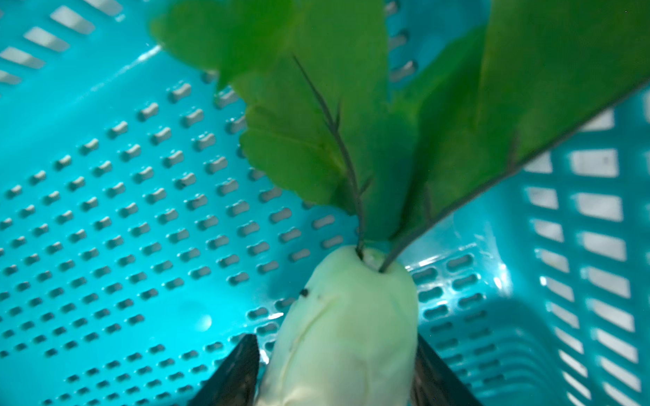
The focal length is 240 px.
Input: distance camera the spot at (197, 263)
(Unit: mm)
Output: 111 millimeters from the camera.
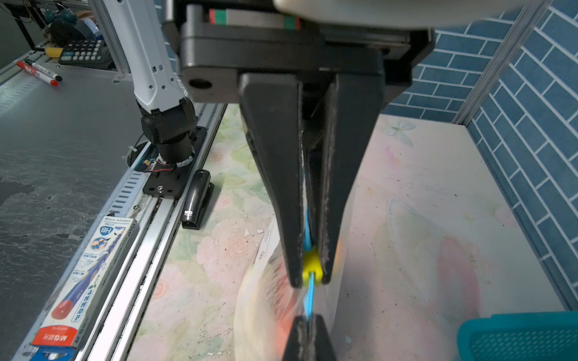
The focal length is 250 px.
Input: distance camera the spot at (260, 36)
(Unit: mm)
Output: 83 millimeters from the camera.
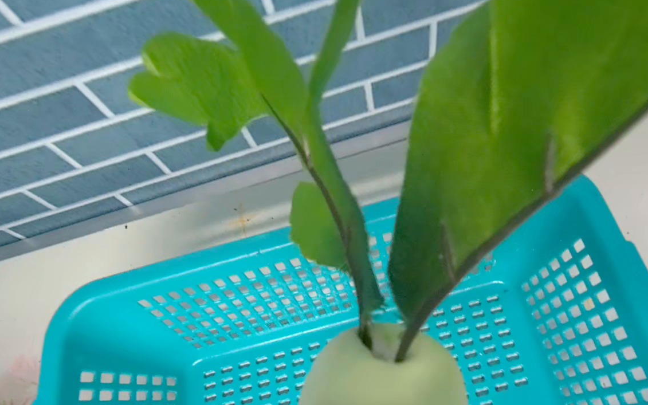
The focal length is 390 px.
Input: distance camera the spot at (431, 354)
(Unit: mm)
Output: 75 millimeters from the camera.
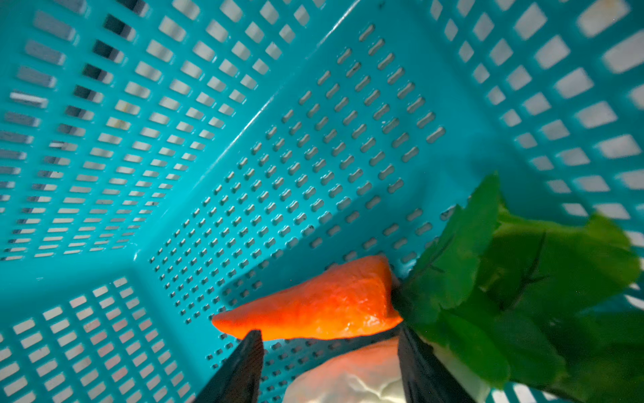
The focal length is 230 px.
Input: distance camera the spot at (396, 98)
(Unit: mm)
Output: 122 millimeters from the camera.
